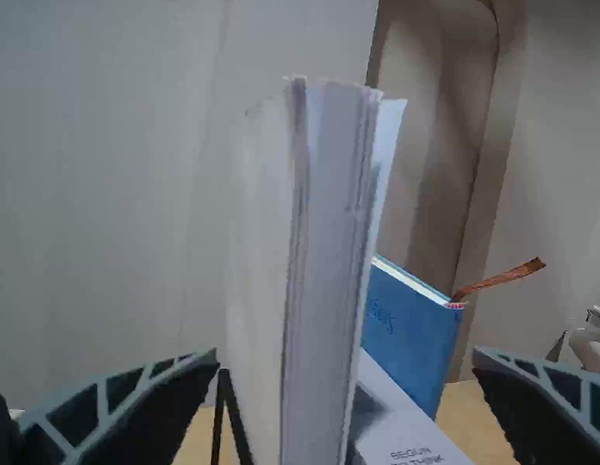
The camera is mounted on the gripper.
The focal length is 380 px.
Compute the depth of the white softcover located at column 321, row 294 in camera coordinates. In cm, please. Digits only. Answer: 12.3
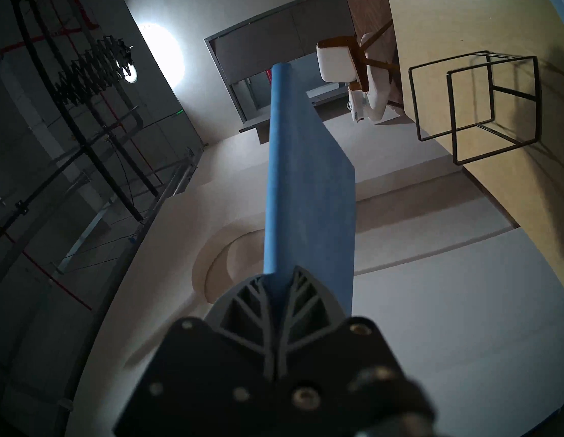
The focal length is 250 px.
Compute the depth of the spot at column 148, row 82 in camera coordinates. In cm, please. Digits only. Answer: 430.6
